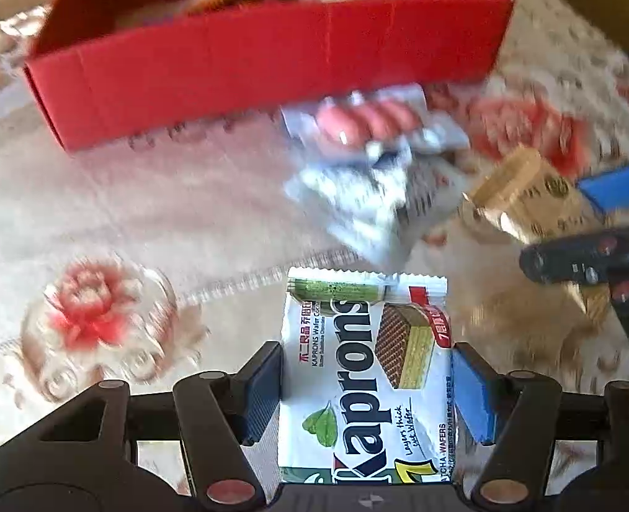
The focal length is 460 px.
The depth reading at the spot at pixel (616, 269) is 0.117 m.
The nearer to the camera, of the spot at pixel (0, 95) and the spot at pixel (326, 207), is the spot at pixel (326, 207).
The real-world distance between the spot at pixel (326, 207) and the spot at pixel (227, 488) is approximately 0.158 m.
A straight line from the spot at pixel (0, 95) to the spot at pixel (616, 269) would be 0.407 m long.
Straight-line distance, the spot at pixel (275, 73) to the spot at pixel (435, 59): 0.097 m.
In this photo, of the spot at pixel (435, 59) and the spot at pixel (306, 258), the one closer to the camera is the spot at pixel (306, 258).
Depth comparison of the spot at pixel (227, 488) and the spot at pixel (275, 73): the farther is the spot at pixel (275, 73).
